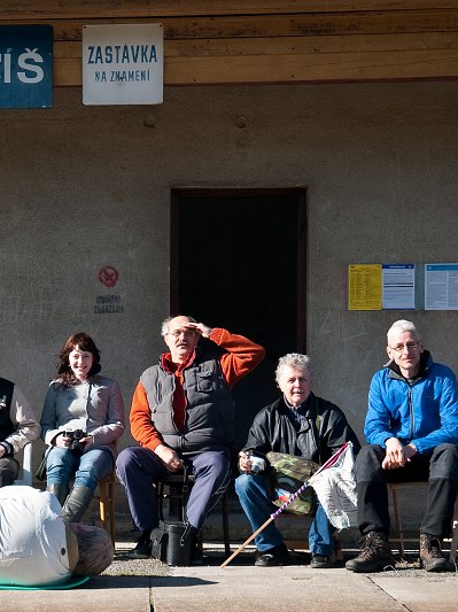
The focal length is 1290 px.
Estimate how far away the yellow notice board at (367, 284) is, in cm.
861.7
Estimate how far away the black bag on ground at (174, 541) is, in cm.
731.2
